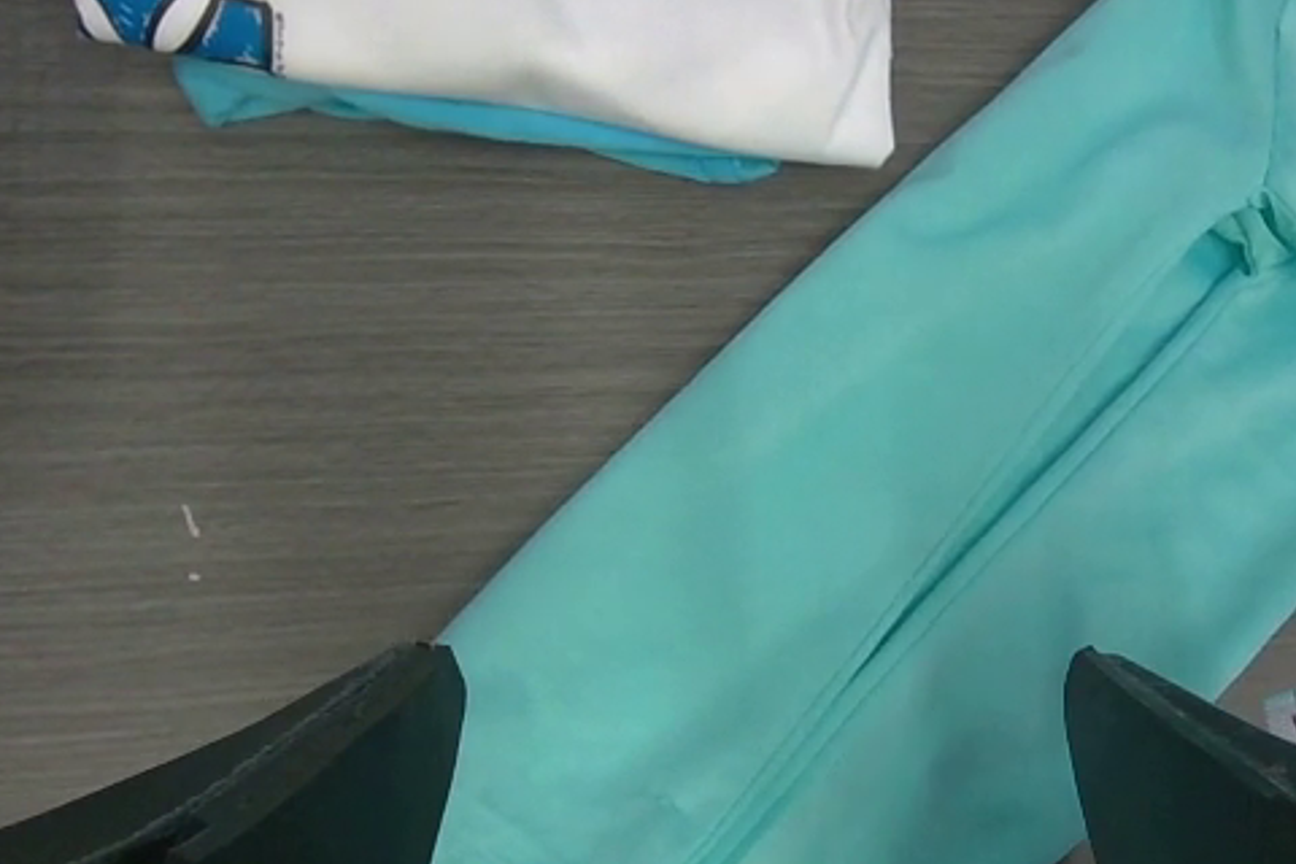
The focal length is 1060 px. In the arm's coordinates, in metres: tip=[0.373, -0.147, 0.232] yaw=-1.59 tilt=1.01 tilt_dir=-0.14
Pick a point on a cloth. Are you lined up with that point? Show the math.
Cloth: at (1097, 390)
Going straight down, the gripper lands at: (646, 675)
Error right in the image ≈ 0.168 m
Error up in the image ≈ 0.106 m
Image right, in the arm's axes = (cos(yaw), sin(yaw)) = (cos(-1.59), sin(-1.59)) = (-0.019, -1.000)
Image up, in the arm's axes = (-sin(yaw), cos(yaw)) = (1.000, -0.019)
Move = error right · image right + error up · image up = 0.168 · (-0.019, -1.000) + 0.106 · (1.000, -0.019) = (0.103, -0.170) m
Goal = tip + move = (0.373, -0.147) + (0.103, -0.170) = (0.476, -0.317) m
Distance to move = √(0.103² + (-0.170)²) = 0.199 m
Lined up (within 0.02 m)? 0.199 ≥ 0.02, so no
